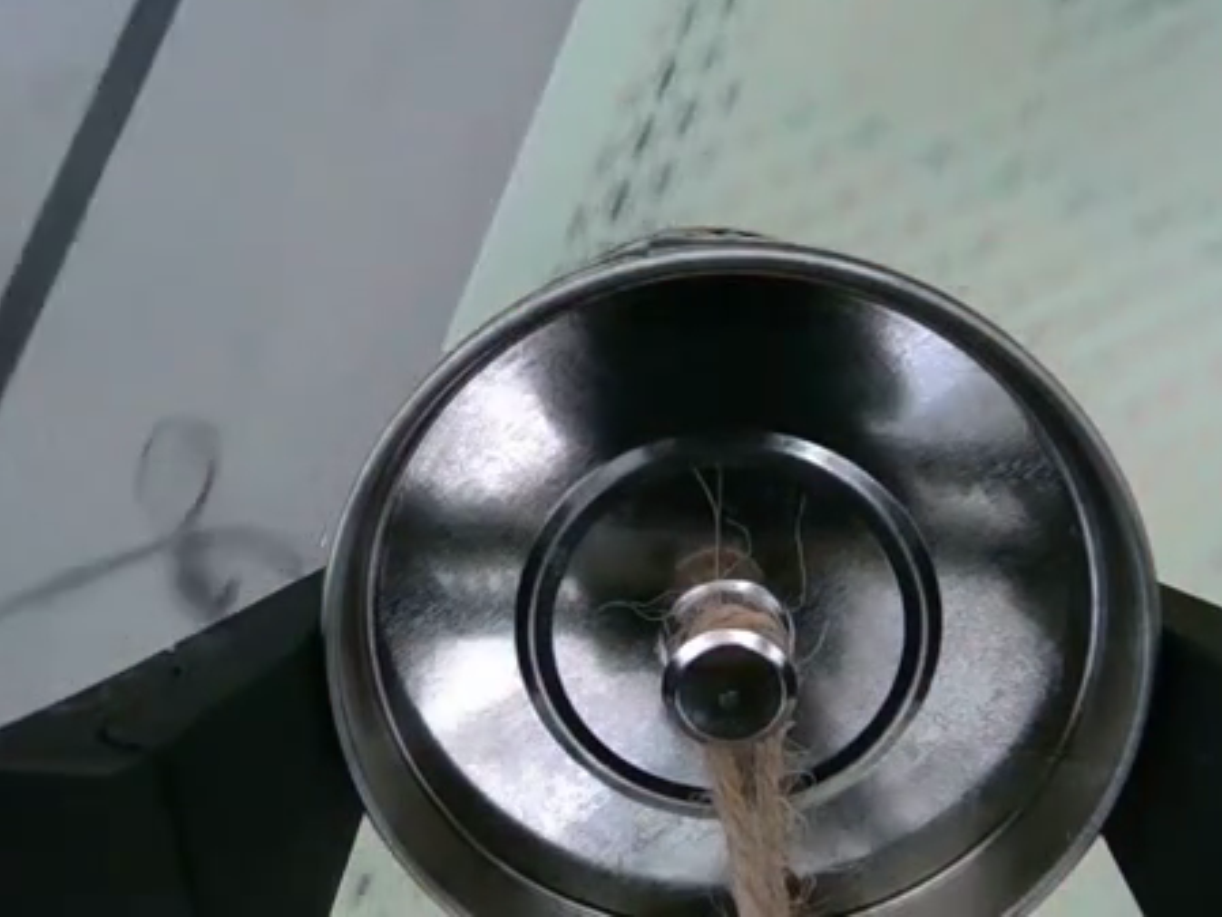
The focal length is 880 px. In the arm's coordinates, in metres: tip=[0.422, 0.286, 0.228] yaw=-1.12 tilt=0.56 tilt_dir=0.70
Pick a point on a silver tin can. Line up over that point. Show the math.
Silver tin can: at (738, 578)
Spot straight below the gripper: (720, 588)
Error right in the picture ≈ 0.004 m
Error up in the picture ≈ 0.000 m
Picture right, in the arm's axes = (cos(yaw), sin(yaw)) = (cos(-1.12), sin(-1.12)) = (0.436, -0.900)
Picture up, in the arm's axes = (-sin(yaw), cos(yaw)) = (0.900, 0.436)
Move = error right × picture right + error up × picture up = 0.004 × (0.436, -0.900) + 0.000 × (0.900, 0.436) = (0.002, -0.004) m
New position = tip + move = (0.422, 0.286) + (0.002, -0.004) = (0.424, 0.282) m
Length of the move = √(0.002² + (-0.004)²) = 0.004 m
Lined up before the move (within 0.02 m)? 0.004 < 0.02, so yes
